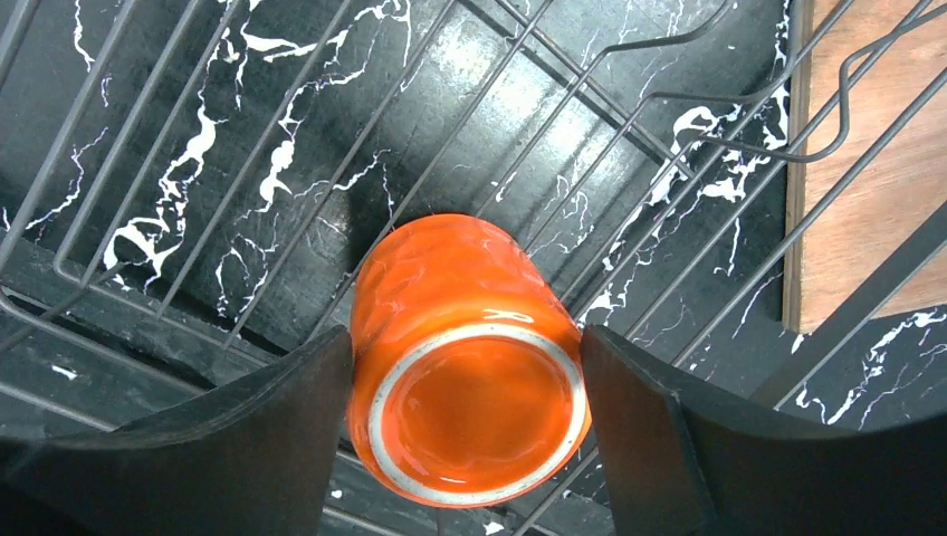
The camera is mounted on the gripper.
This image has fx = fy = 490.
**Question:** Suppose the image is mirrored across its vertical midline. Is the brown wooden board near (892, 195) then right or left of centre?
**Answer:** left

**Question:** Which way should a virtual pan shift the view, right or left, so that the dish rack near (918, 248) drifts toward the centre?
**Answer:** right

